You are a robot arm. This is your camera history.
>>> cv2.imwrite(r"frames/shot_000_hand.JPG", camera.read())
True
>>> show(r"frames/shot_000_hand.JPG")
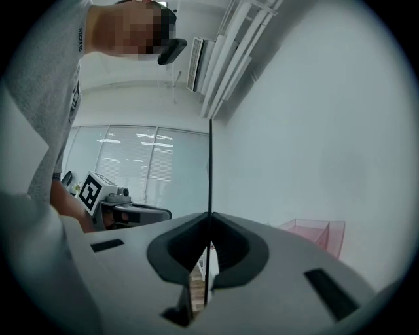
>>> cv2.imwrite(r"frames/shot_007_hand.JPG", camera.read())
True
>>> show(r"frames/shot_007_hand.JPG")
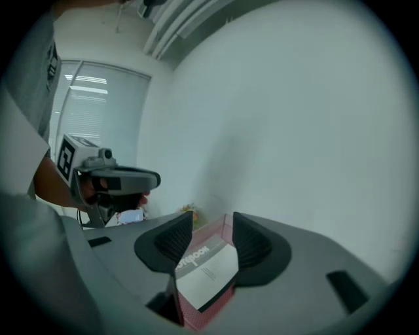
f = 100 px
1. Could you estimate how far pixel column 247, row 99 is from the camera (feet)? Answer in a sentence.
Relative to the camera, pixel column 247, row 99 sits at a depth of 1.3 feet.
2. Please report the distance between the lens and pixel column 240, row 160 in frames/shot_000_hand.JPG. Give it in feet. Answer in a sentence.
The estimated depth of pixel column 240, row 160 in frames/shot_000_hand.JPG from the camera is 4.5 feet.
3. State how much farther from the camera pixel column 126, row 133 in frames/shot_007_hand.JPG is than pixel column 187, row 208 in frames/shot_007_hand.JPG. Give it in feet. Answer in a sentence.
The camera's distance to pixel column 126, row 133 in frames/shot_007_hand.JPG is greater than its distance to pixel column 187, row 208 in frames/shot_007_hand.JPG by 1.3 feet.
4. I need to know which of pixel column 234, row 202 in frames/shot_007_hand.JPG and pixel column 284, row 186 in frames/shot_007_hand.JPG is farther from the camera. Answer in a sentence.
In terms of distance to the camera, between pixel column 234, row 202 in frames/shot_007_hand.JPG and pixel column 284, row 186 in frames/shot_007_hand.JPG the larger belongs to pixel column 234, row 202 in frames/shot_007_hand.JPG.
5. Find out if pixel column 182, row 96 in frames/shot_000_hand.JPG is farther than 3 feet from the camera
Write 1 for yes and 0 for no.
1
